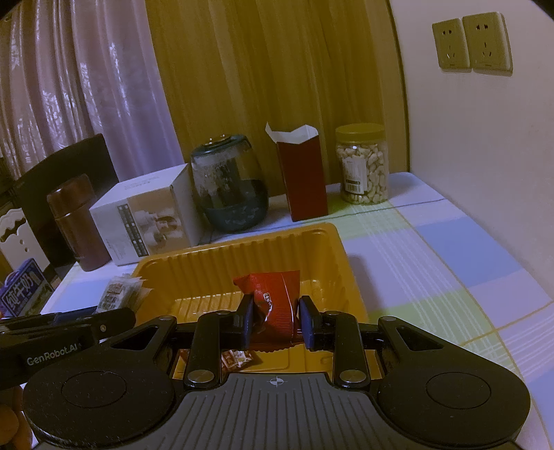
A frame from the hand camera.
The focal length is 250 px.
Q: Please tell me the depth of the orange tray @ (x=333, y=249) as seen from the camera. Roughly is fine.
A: Approx. 268 millimetres.
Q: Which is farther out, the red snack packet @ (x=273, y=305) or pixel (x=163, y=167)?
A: Pixel (x=163, y=167).
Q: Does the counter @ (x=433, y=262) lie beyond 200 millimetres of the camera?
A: Yes.
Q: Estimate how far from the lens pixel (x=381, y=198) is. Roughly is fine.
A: Approx. 455 millimetres.
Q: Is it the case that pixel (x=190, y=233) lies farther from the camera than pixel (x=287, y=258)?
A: Yes.
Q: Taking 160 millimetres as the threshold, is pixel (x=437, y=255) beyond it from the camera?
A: Yes.
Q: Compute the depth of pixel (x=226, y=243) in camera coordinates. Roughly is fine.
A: Approx. 324 millimetres.
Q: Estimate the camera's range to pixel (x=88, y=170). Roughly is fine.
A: Approx. 681 millimetres.
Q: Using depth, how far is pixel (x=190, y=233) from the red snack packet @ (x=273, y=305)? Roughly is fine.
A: Approx. 354 millimetres.
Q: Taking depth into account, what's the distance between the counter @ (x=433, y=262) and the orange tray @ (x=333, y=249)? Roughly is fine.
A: Approx. 154 millimetres.
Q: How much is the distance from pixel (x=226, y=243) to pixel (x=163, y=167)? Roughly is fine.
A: Approx. 1250 millimetres.
